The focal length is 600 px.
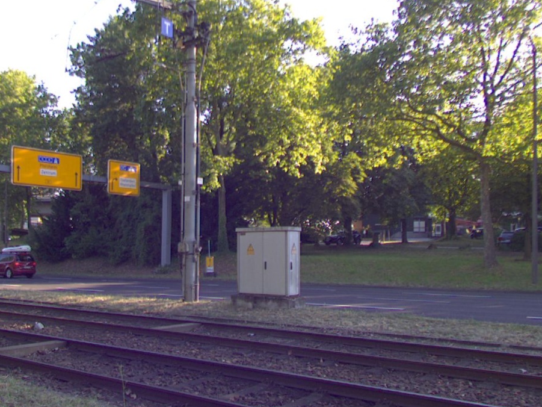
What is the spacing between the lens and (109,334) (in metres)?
10.8

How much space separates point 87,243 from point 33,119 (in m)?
10.7

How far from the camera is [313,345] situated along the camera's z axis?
10.2 m

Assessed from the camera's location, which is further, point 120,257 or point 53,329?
point 120,257

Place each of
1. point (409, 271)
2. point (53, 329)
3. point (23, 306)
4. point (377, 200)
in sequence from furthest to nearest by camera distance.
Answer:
point (377, 200) → point (409, 271) → point (23, 306) → point (53, 329)

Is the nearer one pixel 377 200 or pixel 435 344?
pixel 435 344

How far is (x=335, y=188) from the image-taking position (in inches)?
1670

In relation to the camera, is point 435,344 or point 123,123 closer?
point 435,344

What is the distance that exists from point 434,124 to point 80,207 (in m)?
27.8

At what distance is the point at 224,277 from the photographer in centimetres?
3532

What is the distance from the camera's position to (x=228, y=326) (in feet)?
37.6

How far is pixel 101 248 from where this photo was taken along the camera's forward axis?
148ft

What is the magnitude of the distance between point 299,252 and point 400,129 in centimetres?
2158

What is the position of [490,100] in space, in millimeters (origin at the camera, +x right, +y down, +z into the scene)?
(9771, -4468, 29375)

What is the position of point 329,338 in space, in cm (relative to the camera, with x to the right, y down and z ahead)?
(95, 221, 1025)

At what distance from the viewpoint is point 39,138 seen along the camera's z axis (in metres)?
51.7

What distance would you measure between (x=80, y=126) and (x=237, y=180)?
61.0 feet

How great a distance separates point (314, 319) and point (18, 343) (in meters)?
5.58

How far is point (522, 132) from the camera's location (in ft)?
112

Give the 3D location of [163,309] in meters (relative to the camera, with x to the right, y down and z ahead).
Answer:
(-2.53, 2.43, 13.81)

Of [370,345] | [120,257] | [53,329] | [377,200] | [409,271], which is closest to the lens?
[370,345]

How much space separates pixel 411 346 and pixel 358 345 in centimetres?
81

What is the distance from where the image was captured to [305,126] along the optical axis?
116 ft
